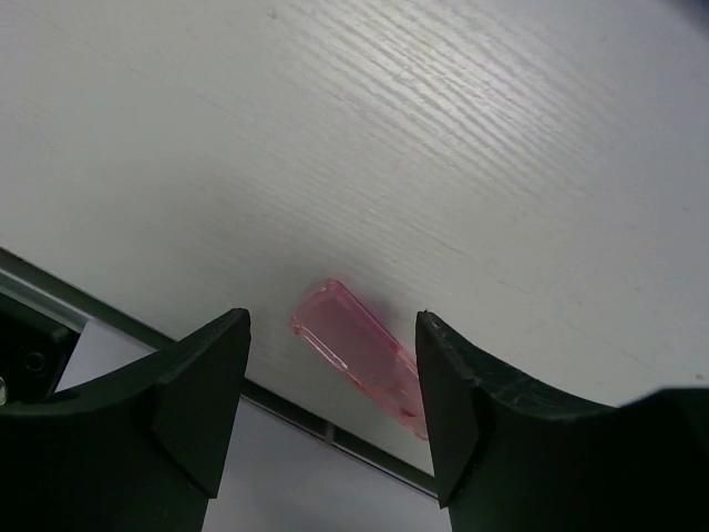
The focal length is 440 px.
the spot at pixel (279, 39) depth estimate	156 millimetres
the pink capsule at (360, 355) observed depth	174 millimetres
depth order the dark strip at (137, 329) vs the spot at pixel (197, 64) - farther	the dark strip at (137, 329)
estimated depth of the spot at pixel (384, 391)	176 millimetres
